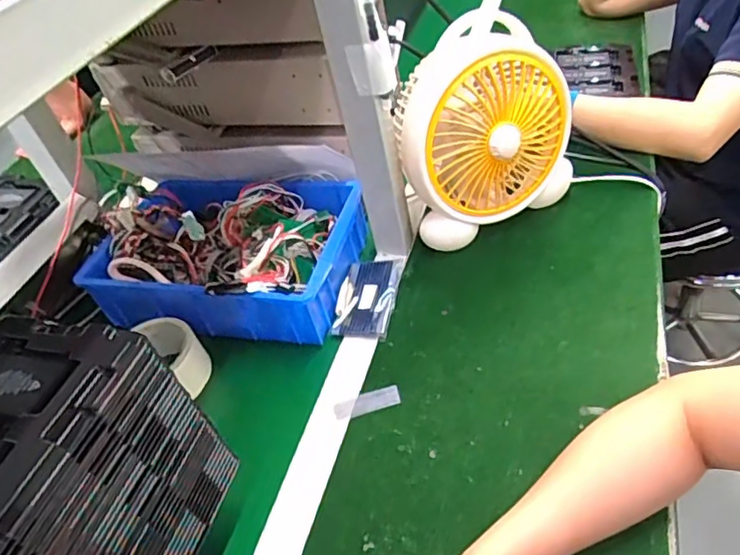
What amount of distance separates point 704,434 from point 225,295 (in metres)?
0.466

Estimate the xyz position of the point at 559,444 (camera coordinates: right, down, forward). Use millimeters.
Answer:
(173, 153, 516)

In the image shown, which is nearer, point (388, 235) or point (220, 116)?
point (388, 235)

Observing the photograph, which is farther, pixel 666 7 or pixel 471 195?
pixel 666 7

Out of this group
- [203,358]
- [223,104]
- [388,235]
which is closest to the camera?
[203,358]

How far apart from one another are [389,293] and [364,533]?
26.8 cm

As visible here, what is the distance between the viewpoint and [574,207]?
0.731 m

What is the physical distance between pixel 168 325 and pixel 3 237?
315 mm

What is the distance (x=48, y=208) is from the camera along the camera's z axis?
879 millimetres

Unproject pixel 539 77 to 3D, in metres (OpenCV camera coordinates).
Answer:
(0.193, -0.226, 0.652)

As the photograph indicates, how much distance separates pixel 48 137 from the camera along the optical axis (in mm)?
823

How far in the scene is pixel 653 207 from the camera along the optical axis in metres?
0.709

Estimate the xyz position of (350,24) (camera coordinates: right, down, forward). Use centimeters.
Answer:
(-1.6, -23.4, 55.5)

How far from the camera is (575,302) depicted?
627mm

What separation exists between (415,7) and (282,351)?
633mm

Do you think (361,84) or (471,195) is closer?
(361,84)

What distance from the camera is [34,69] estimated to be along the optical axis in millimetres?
299

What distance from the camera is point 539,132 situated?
2.276 feet

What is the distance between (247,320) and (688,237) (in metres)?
0.771

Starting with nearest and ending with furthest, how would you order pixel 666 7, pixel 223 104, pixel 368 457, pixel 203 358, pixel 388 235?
pixel 368 457
pixel 203 358
pixel 388 235
pixel 223 104
pixel 666 7

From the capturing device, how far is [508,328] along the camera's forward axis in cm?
62.1

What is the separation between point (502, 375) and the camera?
583mm

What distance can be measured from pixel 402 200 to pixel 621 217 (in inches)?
10.68
